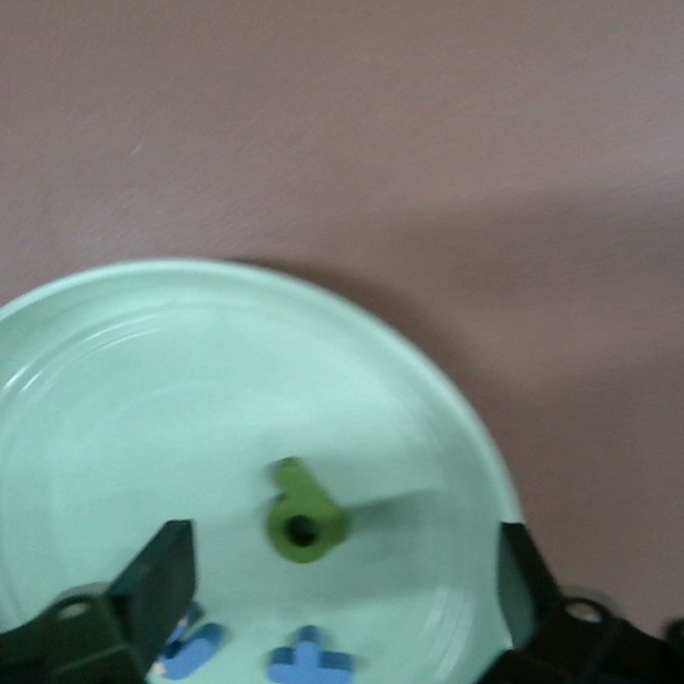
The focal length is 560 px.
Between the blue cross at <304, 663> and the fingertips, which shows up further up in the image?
the fingertips

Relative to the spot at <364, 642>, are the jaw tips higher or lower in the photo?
higher

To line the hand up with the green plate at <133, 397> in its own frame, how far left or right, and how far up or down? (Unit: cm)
left: 7.0 centimetres, up: 4.4 centimetres

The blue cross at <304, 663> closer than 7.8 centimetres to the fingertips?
yes

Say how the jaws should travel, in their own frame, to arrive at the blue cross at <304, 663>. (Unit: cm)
left: 1.6 centimetres, down: 4.9 centimetres, forward: 2.1 centimetres

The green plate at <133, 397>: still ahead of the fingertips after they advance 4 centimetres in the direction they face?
no

